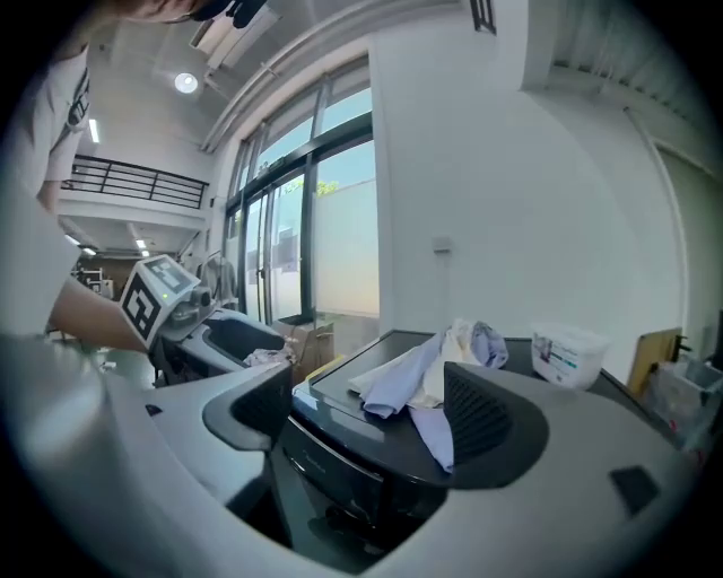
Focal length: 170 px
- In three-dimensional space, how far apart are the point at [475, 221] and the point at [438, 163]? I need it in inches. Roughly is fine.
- about 17in
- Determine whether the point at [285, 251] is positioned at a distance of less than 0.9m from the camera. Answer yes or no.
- no
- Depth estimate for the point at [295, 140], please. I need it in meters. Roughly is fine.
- about 1.99m
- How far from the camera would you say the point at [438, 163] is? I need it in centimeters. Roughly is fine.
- about 86cm
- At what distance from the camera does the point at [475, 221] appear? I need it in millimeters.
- about 794mm
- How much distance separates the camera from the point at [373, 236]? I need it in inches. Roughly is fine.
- about 57in
